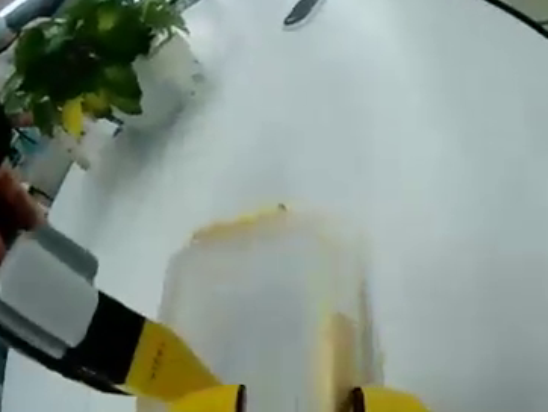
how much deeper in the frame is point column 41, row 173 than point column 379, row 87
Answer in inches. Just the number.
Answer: 77.0
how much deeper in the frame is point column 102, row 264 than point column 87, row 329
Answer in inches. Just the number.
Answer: 13.4
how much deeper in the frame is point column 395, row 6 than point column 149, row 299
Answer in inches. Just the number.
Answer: 2.0
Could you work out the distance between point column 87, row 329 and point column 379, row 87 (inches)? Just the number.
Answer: 11.7
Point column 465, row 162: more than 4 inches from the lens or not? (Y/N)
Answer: Y
